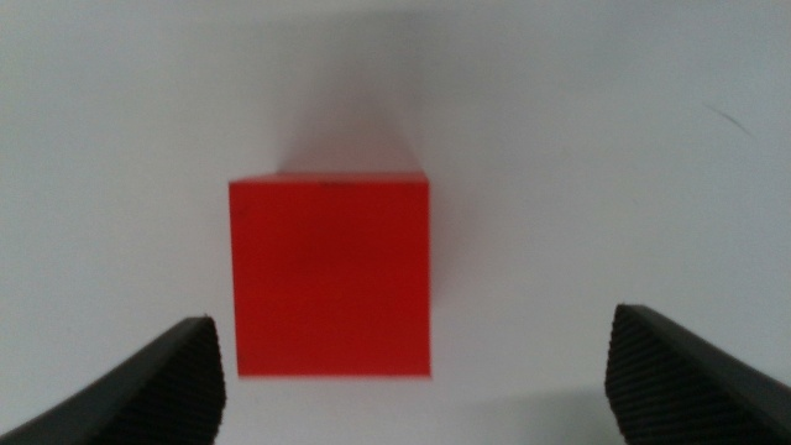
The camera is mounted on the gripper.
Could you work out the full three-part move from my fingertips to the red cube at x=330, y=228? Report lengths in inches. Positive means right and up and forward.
[-0.8, 1.0, 0.9]
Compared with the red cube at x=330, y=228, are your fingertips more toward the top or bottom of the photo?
bottom
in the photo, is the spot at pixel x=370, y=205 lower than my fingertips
no
